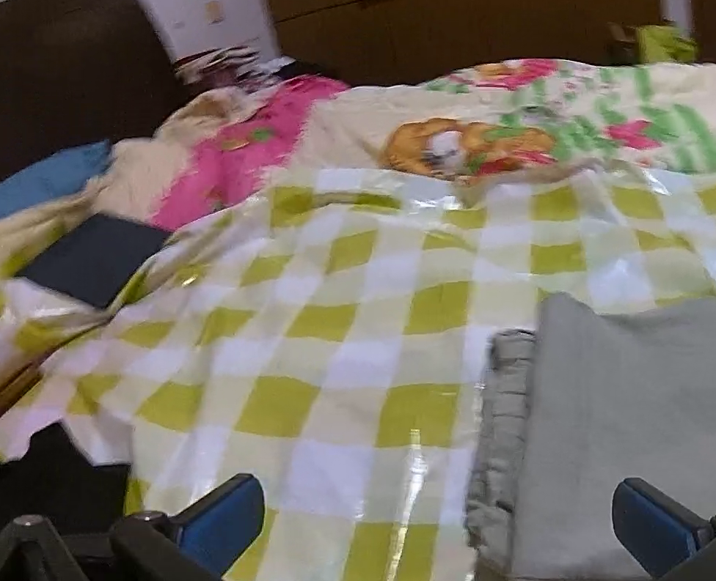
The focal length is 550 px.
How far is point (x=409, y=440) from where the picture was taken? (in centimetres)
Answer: 34.8 centimetres
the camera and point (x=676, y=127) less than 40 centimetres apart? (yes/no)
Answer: no
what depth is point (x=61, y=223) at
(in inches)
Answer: 28.9 inches
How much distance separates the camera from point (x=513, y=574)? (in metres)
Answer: 0.218 metres
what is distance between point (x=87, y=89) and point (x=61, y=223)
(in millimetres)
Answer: 559 millimetres
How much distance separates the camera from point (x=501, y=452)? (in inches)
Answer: 11.5 inches
